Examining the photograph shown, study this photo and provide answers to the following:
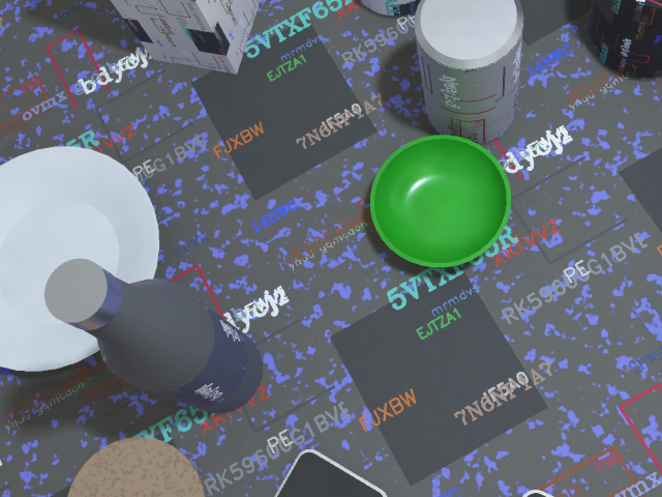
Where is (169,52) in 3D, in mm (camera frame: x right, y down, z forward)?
(-124, -150, 681)

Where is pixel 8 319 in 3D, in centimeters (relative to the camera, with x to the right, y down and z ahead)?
(-23.6, 5.2, 65.2)

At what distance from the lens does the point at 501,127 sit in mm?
621

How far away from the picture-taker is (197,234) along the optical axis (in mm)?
654

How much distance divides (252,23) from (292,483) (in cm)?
35.2

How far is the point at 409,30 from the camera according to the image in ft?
2.209

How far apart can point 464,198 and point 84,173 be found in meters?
0.285

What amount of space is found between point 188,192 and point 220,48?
10.9 cm

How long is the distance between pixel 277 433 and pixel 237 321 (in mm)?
84

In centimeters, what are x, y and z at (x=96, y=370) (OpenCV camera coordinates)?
(-16.8, 8.7, 63.6)

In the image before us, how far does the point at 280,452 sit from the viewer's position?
0.597 meters

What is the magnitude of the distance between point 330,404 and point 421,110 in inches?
8.85

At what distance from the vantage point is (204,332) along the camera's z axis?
48.9 centimetres

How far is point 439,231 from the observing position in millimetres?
619

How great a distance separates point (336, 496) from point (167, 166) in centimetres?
27.6

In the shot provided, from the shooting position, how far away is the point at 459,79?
54.0 centimetres

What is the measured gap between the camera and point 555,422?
573 mm

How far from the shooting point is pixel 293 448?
59.7 centimetres
